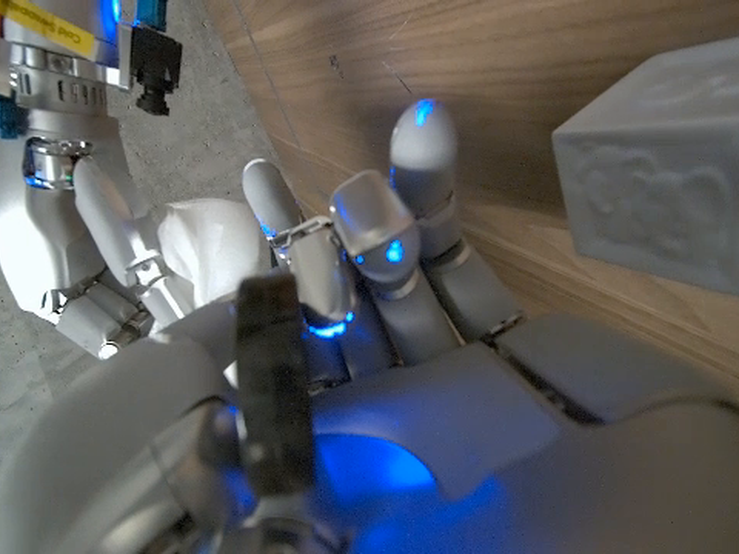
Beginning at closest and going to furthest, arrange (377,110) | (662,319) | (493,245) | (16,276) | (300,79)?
(16,276) → (662,319) → (493,245) → (377,110) → (300,79)

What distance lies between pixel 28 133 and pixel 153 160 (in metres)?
0.65

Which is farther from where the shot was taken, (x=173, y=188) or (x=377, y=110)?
(x=173, y=188)

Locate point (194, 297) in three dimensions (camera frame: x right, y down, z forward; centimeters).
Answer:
(-10.8, 1.2, 19.8)

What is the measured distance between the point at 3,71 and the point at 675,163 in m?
0.28

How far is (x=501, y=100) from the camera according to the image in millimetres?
219

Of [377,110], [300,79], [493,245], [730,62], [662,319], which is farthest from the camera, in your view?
[300,79]

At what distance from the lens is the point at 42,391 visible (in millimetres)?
748

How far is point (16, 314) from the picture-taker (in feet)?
2.19

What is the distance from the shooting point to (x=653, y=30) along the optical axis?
146 mm

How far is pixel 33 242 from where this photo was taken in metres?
0.17

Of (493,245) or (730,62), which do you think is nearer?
(730,62)

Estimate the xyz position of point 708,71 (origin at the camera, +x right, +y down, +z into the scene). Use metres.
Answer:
(0.104, -0.059, 0.123)

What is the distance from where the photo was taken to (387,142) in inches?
14.06

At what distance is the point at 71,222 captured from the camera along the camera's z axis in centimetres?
18.0

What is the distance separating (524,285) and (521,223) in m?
0.06

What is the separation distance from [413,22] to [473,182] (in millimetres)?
111

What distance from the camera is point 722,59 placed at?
12.4 centimetres

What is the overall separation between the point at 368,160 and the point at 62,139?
30.5 cm

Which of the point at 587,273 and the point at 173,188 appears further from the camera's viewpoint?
the point at 173,188

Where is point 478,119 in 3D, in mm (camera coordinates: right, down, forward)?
(70, -96, 242)

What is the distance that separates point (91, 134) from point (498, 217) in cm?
27.9

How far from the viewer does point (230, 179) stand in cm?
80.4
